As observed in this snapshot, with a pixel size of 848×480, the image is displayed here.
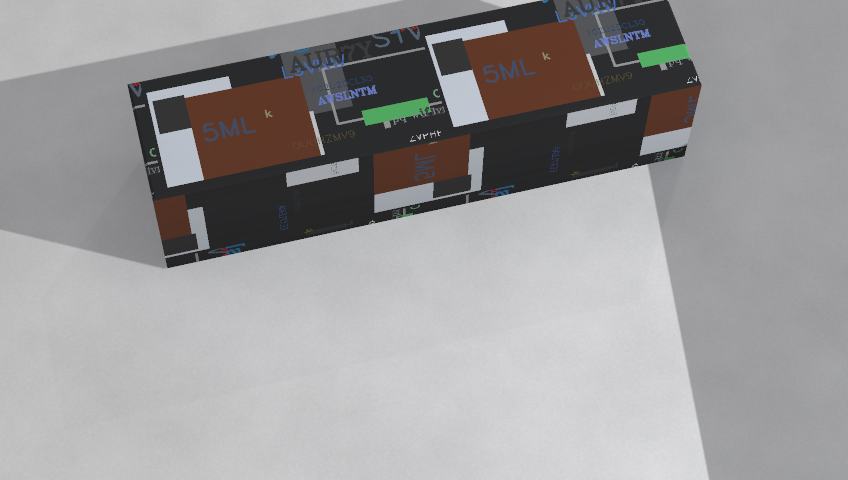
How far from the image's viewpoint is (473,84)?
1.974 feet

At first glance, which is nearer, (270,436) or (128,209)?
(270,436)

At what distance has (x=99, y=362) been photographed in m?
0.601

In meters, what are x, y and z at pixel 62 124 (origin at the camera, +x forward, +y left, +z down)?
(0.644, 0.121, -0.039)

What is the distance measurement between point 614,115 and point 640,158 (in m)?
0.032

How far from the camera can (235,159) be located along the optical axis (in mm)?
587

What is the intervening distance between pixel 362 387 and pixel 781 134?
0.552ft

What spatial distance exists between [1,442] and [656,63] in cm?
23.4

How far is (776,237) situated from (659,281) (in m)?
0.042

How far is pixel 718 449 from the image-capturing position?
1.931 feet

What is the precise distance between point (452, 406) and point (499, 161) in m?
0.080

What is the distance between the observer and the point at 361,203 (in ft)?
2.010

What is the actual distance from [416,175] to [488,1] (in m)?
0.094

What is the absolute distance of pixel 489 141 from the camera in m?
0.600

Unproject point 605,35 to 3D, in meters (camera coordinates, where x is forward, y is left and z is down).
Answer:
(0.612, -0.058, -0.065)

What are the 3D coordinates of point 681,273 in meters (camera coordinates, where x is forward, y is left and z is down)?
(0.619, -0.083, 0.011)

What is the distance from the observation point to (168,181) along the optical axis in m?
0.583

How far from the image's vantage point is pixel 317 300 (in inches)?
24.11

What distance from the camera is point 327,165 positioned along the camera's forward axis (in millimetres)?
588
